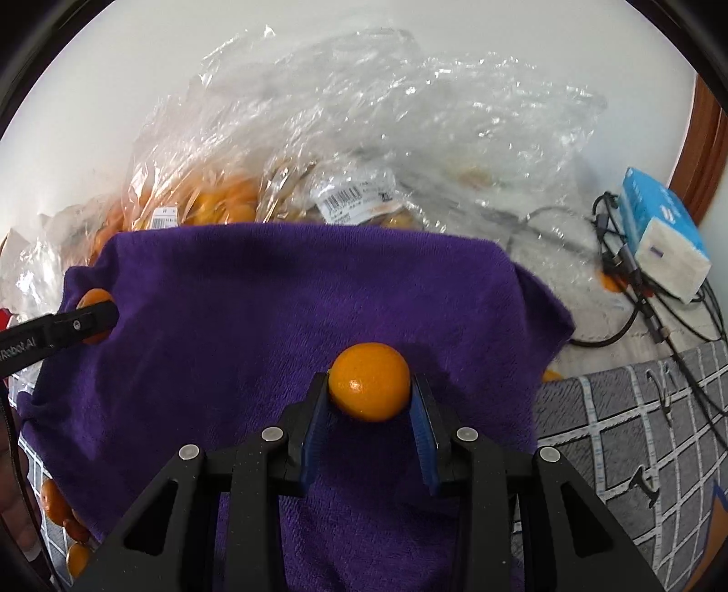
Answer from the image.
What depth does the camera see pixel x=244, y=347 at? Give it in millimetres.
144 millimetres
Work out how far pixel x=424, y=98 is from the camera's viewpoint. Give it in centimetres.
15.2 centimetres
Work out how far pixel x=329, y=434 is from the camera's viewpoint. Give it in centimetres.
11.6 centimetres
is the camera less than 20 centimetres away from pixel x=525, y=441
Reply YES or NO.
YES
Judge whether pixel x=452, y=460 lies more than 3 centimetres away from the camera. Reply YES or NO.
YES
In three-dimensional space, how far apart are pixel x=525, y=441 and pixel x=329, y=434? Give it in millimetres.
82 millimetres
